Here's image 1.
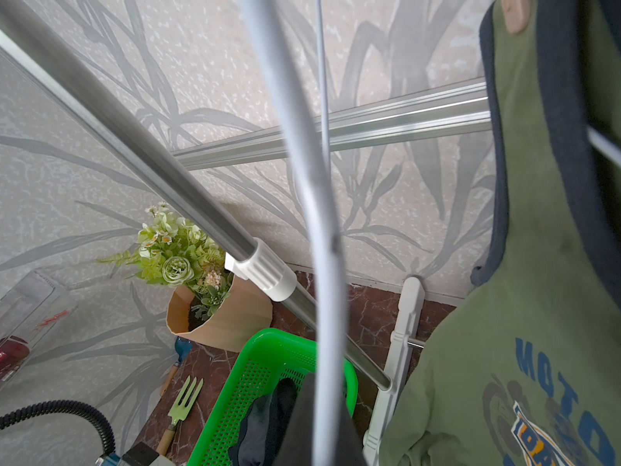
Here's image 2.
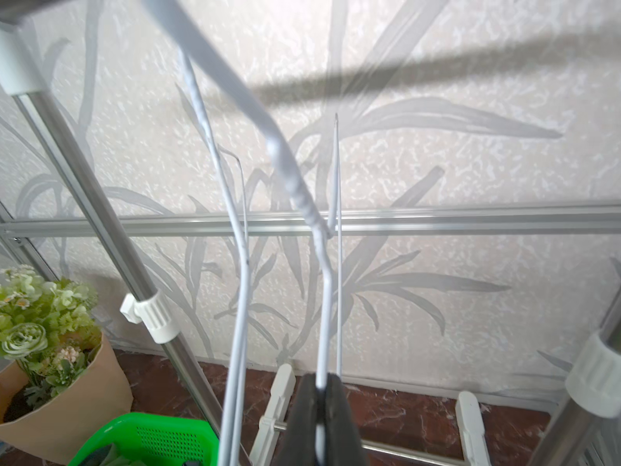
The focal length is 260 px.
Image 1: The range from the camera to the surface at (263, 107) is fifteen inches.
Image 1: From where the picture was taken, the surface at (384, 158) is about fourteen inches away.
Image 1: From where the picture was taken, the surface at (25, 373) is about twenty-three inches away.
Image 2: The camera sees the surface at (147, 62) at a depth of fifteen inches.
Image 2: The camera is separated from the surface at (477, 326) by nineteen inches.
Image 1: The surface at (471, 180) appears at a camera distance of twelve inches.
